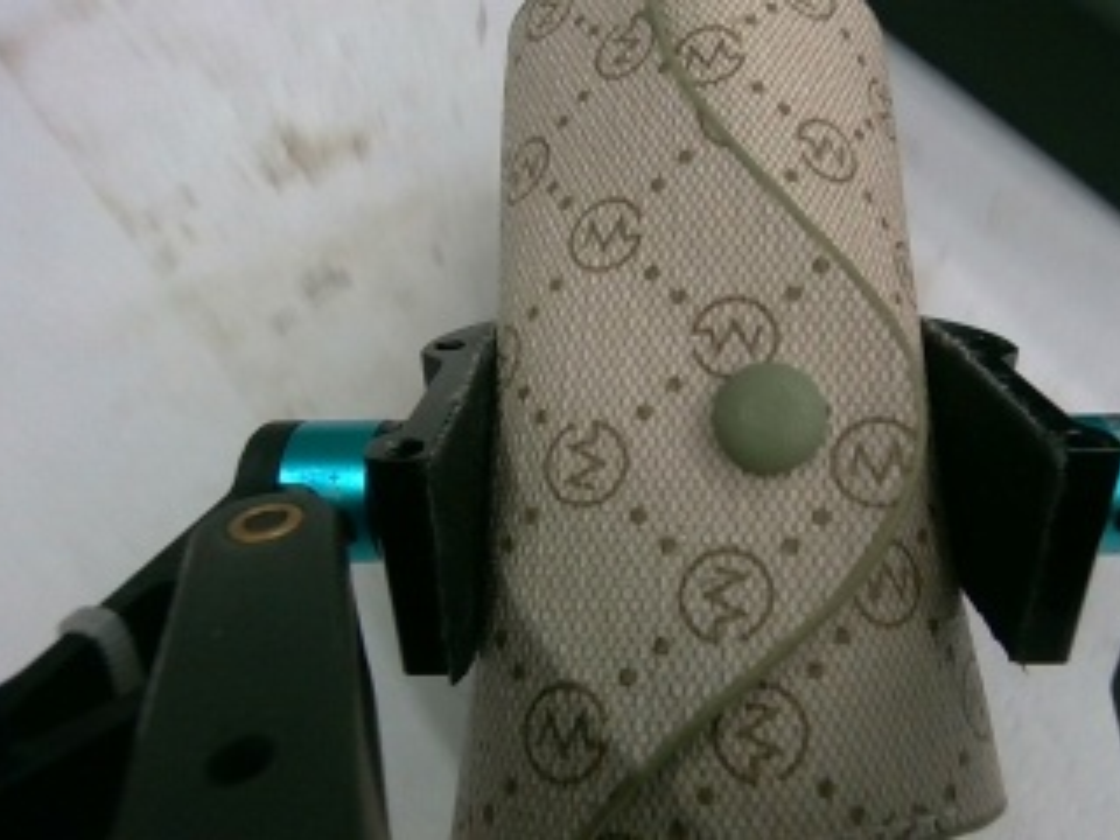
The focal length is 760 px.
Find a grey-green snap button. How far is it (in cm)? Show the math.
Position in the image: (768, 421)
Edges: (712, 418), (827, 418)
Span in the image = 827 − 712 = 115 px
Physical span ≈ 1.2 cm
Depth = focal length × physical span ÷ span in the image = 760 × 1.2 ÷ 115 = 7.9 cm
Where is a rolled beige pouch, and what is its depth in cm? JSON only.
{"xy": [722, 435], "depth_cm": 8.1}
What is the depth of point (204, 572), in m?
0.06
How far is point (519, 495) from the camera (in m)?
0.09
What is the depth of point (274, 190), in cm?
14.7
